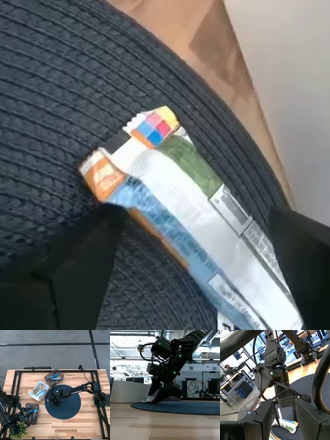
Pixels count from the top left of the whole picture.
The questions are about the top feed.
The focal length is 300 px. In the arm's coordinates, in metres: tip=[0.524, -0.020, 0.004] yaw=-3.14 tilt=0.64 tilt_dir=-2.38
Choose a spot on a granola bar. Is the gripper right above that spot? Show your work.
Granola bar: pixel (184, 220)
Spot straight below the gripper: (194, 217)
Offset right in the picture ≈ -0.010 m
Offset up in the picture ≈ 0.001 m
Picture right, in the arm's axes = (cos(yaw), sin(yaw)) = (cos(-3.14), sin(-3.14)) = (-1.000, -0.002)
Picture up, in the arm's axes = (-sin(yaw), cos(yaw)) = (0.002, -1.000)
Move = offset right · picture right + offset up · picture up = -0.010 · (-1.000, -0.002) + 0.001 · (0.002, -1.000) = (0.010, -0.001) m
Goal = tip + move = (0.524, -0.020) + (0.010, -0.001) = (0.534, -0.021) m
Length of the move = √(0.010² + (-0.001)²) = 0.010 m
Lined up (within 0.02 m)? 0.010 < 0.02, so yes
